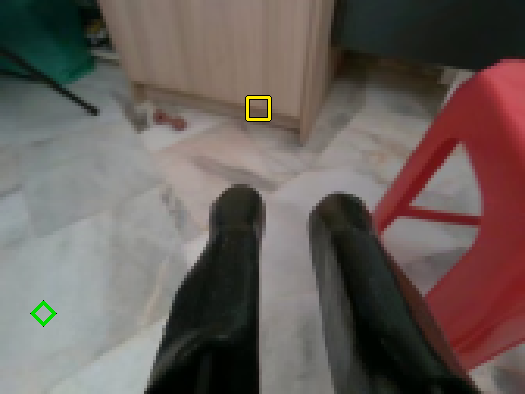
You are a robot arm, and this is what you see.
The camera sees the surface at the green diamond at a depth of 24 inches.
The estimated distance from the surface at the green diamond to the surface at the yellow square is 26 inches.
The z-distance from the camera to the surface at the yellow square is 35 inches.
